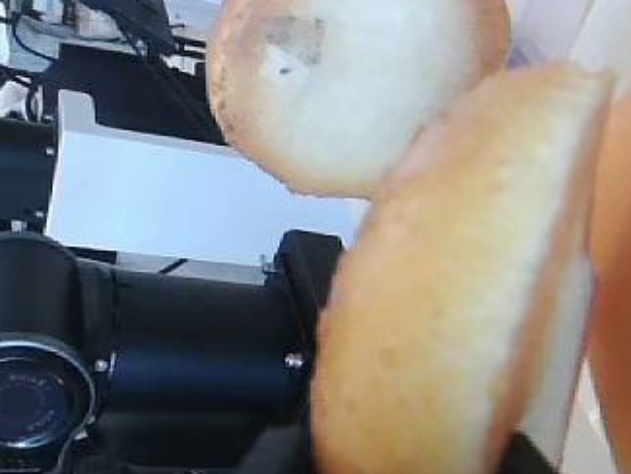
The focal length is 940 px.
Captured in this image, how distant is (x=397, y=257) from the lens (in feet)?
0.34

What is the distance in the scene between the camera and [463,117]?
0.376 ft

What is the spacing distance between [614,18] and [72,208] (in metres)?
0.80

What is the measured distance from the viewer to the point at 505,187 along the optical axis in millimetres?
105

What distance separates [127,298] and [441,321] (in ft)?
1.19

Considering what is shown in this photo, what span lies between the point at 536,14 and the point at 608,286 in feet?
0.38

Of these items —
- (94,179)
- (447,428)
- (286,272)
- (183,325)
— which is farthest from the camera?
(94,179)

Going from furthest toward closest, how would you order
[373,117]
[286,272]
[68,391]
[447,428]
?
1. [286,272]
2. [68,391]
3. [373,117]
4. [447,428]

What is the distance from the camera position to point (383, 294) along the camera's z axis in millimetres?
104

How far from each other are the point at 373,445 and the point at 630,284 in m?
0.09

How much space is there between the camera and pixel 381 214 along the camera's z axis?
0.11 meters

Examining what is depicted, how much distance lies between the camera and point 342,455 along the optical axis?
10.6 centimetres

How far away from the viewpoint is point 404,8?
29.2 centimetres

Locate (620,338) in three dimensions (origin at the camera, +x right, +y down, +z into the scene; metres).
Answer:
(0.056, 0.019, 0.170)

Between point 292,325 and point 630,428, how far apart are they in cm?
31.3

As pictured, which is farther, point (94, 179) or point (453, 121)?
point (94, 179)

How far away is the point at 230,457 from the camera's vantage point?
18.95 inches

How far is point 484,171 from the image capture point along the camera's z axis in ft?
0.35

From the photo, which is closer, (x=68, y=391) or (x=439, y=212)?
(x=439, y=212)

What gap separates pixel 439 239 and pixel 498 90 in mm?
25

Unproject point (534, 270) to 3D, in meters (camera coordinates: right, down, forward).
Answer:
(0.024, 0.004, 0.102)

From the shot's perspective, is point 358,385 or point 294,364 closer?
point 358,385

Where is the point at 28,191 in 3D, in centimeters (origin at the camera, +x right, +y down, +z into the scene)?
(-28.7, -4.4, 99.0)
